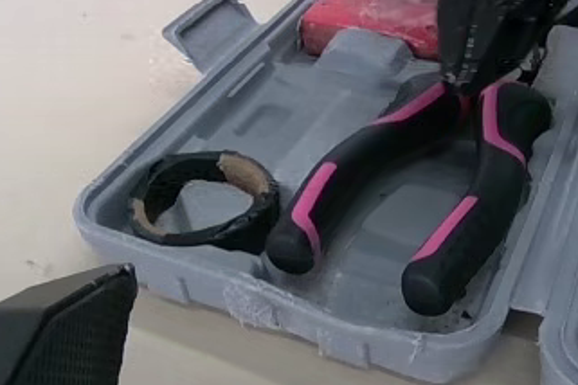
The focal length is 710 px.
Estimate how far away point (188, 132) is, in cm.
22.9
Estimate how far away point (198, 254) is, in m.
0.180
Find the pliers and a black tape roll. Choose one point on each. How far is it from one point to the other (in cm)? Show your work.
Pliers: pixel (508, 114), depth ≈ 20.7 cm
Black tape roll: pixel (155, 191), depth ≈ 20.8 cm
Offset in the image plane ≈ 10.6 cm
Depth offset = 20.8 - 20.7 = 0.1 cm
Total distance = sqrt(offset in the image plane^2 + depth offset^2) = sqrt(10.6^2 + 0.1^2) = 10.6 cm
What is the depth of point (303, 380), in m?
0.176
